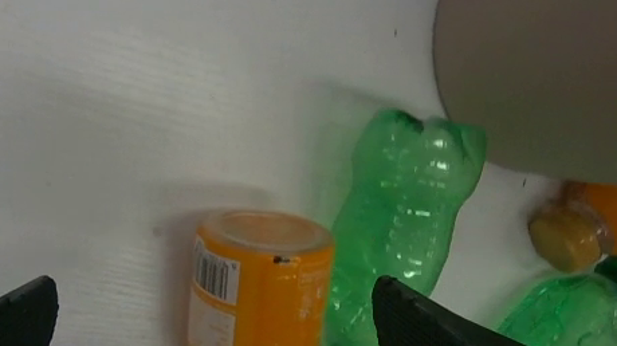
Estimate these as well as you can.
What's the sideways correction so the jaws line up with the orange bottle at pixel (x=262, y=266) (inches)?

Around 0.7 inches to the right.

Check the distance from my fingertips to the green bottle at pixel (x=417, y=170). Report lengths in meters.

Roughly 0.140 meters.

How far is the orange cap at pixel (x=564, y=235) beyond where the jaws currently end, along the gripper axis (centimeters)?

I'd say 12.8 centimeters.

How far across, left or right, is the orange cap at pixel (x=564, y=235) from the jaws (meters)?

Roughly 0.211 meters to the right for the orange cap at pixel (x=564, y=235).

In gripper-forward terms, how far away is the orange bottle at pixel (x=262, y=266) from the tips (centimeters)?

4.9 centimeters more.

